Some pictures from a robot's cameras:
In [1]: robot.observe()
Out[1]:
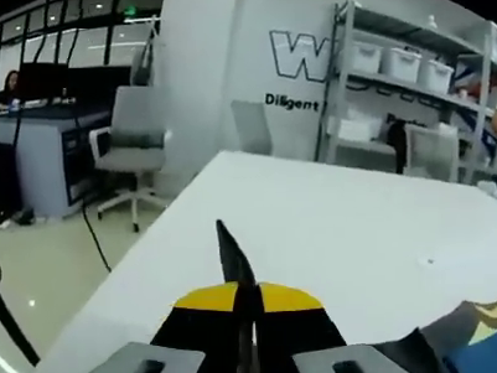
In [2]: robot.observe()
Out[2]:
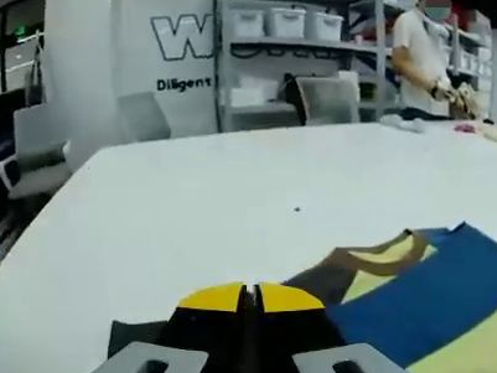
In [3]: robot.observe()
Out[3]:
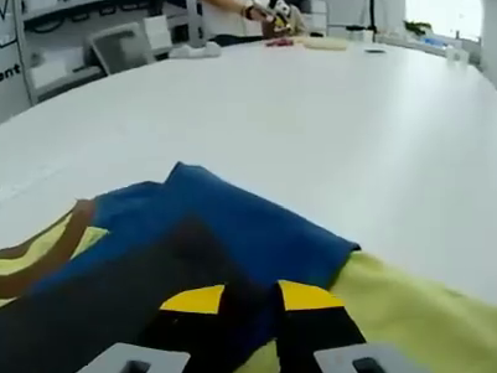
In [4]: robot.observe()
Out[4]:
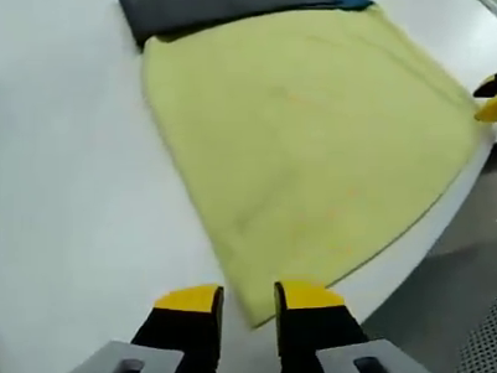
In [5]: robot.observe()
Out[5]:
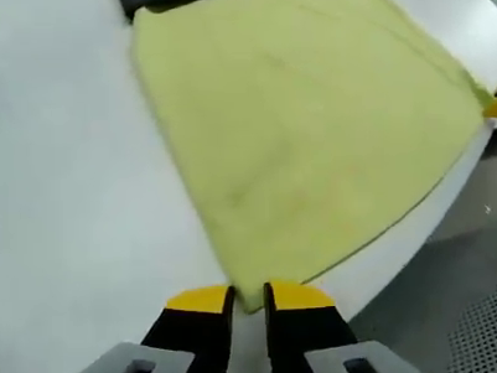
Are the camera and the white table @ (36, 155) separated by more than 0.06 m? yes
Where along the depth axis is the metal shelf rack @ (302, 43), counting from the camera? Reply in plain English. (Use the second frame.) About 1.86 m from the camera.
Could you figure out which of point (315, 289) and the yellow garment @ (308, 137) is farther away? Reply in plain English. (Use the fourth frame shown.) Farther: the yellow garment @ (308, 137)
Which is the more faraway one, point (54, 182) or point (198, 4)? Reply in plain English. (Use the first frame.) It's point (198, 4).
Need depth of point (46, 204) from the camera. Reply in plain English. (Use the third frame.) Close to 0.20 m.
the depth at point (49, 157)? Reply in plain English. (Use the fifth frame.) Around 0.13 m.
